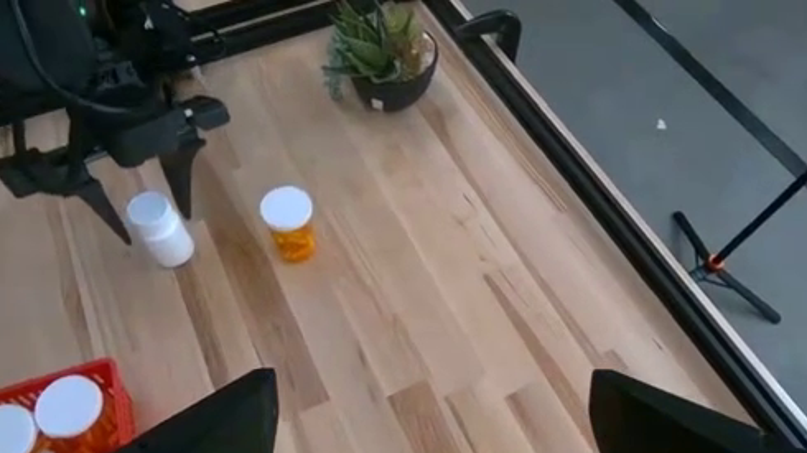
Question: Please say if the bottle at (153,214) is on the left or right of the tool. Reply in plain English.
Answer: Looks like left.

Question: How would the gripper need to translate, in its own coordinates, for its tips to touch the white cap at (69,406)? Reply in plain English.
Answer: Roughly 8.8 inches to the left, 5.3 inches down and 8.2 inches forward.

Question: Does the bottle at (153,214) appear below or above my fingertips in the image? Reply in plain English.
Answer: In the image, the bottle at (153,214) is above the fingertips.

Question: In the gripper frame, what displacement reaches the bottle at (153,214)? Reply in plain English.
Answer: In the gripper's frame, the offset from the fingertips to the bottle at (153,214) is 8.5 inches to the left, 1.5 inches down and 14.2 inches forward.

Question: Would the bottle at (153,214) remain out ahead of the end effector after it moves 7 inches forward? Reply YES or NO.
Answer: YES

